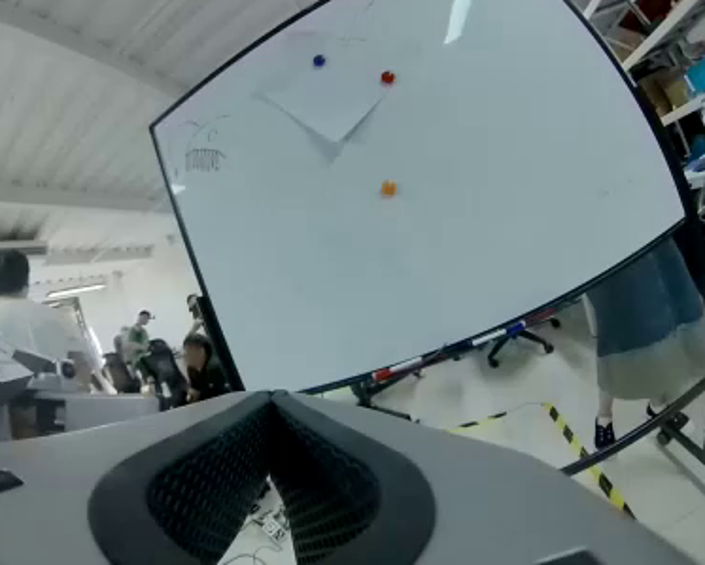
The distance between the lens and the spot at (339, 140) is 58.9 cm.
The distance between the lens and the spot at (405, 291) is 61.0 cm.
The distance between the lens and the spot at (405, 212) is 59.0 cm.
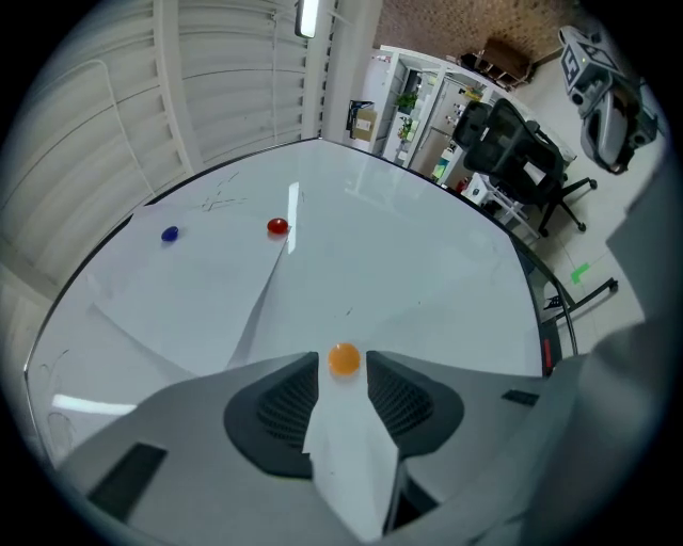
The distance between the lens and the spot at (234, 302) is 16.3 cm.
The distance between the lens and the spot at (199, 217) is 22.4 cm.
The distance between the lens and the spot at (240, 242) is 21.2 cm.
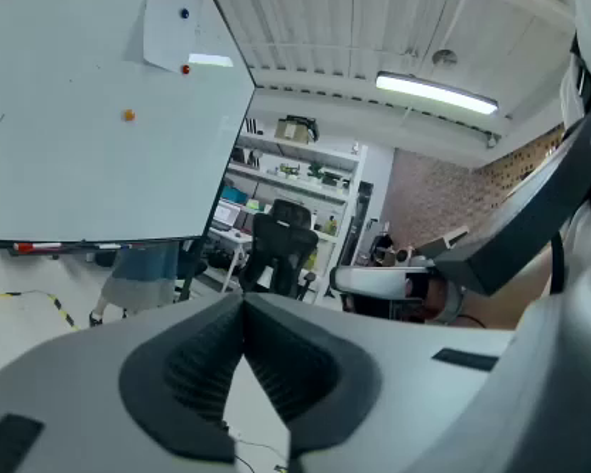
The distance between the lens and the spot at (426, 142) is 280.6 cm.
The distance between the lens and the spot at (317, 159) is 277.1 cm.
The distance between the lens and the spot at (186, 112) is 57.2 cm.
